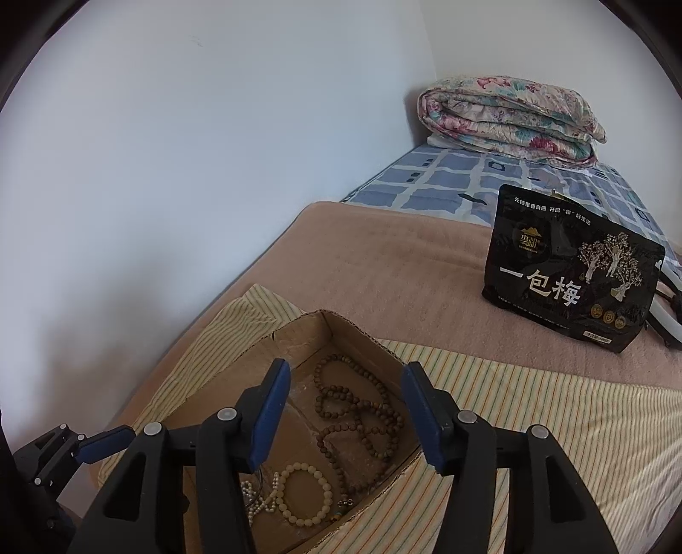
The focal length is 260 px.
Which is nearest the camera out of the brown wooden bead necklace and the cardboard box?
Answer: the brown wooden bead necklace
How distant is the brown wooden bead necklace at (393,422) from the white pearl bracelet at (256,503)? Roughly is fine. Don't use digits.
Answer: sixteen centimetres
